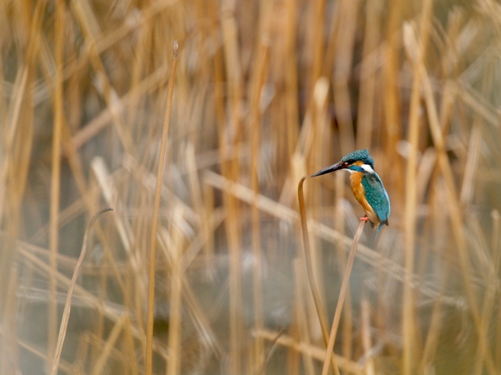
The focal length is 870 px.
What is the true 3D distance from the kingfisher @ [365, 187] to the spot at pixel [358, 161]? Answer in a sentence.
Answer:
Measured in 3D, the distance from the kingfisher @ [365, 187] to the spot at pixel [358, 161] is 34mm.
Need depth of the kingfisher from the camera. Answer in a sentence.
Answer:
Relative to the camera, the kingfisher sits at a depth of 997mm.
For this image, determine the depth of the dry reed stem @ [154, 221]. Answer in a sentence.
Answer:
Along the camera's viewing axis, the dry reed stem @ [154, 221] is 1047mm out.
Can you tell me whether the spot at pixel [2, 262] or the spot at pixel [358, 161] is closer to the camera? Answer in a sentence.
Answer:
In this photo, of the spot at pixel [2, 262] and the spot at pixel [358, 161], the one closer to the camera is the spot at pixel [358, 161].
